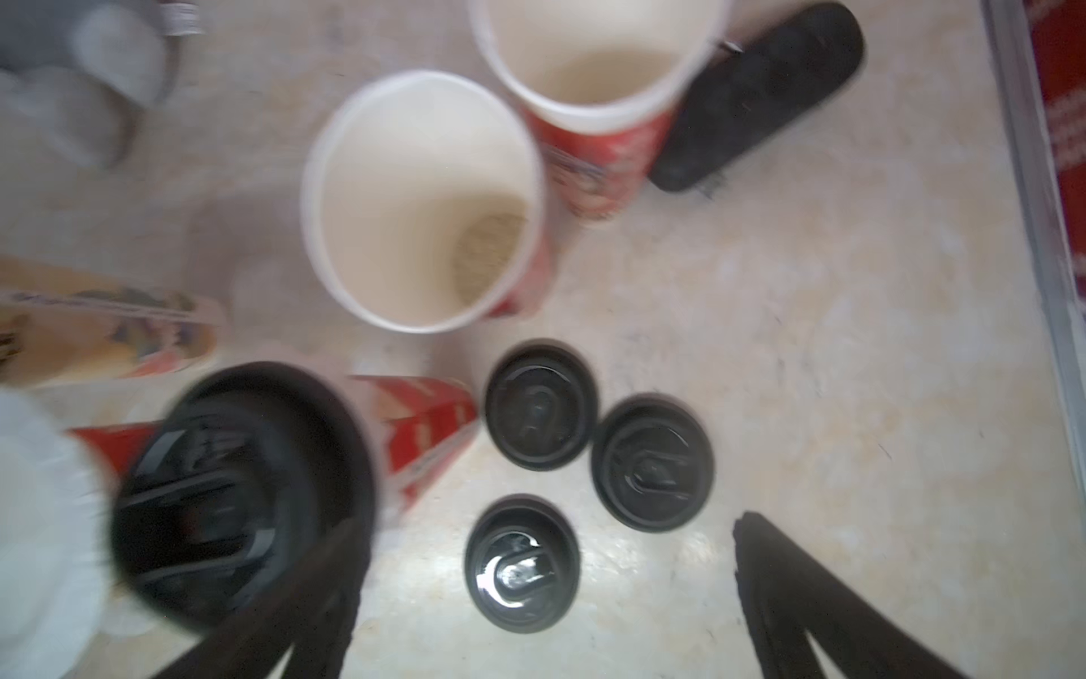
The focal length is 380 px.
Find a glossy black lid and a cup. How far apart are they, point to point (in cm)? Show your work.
Glossy black lid: at (541, 404), depth ~ 28.0 cm
Cup: at (424, 157), depth ~ 18.1 cm
Offset across the image ~ 13.8 cm
Depth offset = 28.0 - 18.1 = 9.9 cm
Total distance = sqrt(offset across the image**2 + depth offset**2) = sqrt(13.8**2 + 9.9**2) = 17.0 cm
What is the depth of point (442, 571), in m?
0.301
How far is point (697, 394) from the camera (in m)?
0.284
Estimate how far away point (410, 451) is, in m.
0.173
